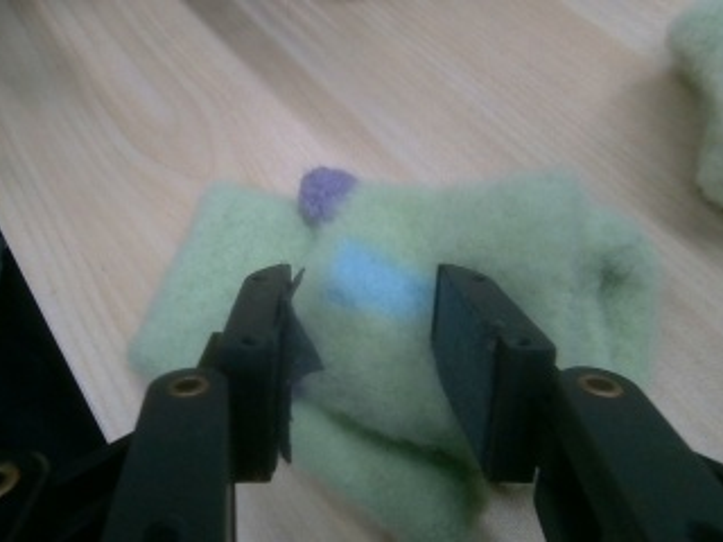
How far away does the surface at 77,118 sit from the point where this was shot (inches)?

6.3 inches.

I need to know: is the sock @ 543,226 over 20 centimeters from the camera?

nope

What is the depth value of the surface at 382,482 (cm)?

It's about 11.1 centimeters away.

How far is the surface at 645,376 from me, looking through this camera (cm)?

Around 12.2 centimeters.

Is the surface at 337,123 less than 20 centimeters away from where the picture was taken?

yep

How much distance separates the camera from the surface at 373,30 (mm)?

Estimated at 168 millimeters.

